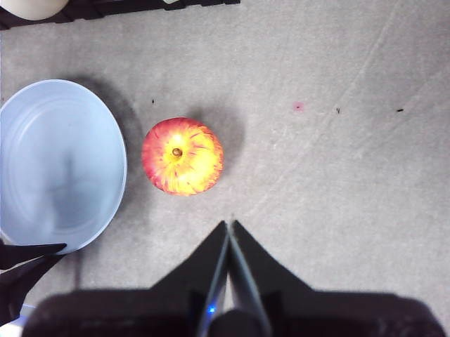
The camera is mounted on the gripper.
**Question:** The plate located at (57, 164) would end up on which side, right or left, if the picture were turned through 180°?
**Answer:** right

**Question:** Would tapping the plate located at (57, 164) from the left move it closer to the middle of the image?
**Answer:** yes

